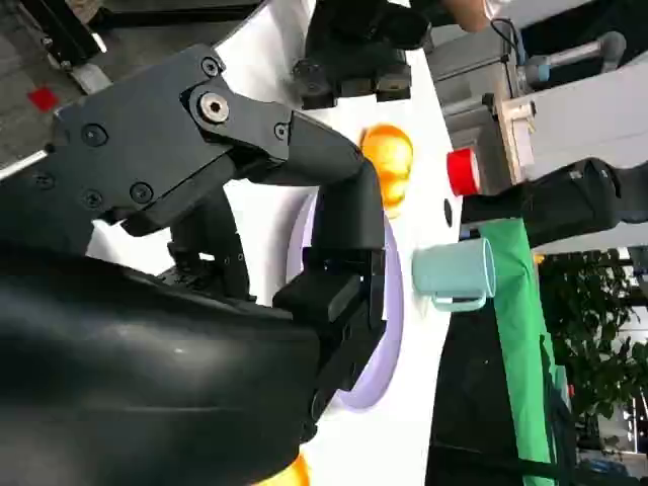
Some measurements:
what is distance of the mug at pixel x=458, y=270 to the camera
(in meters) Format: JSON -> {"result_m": 0.515}
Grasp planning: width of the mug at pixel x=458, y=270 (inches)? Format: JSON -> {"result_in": 4.4}
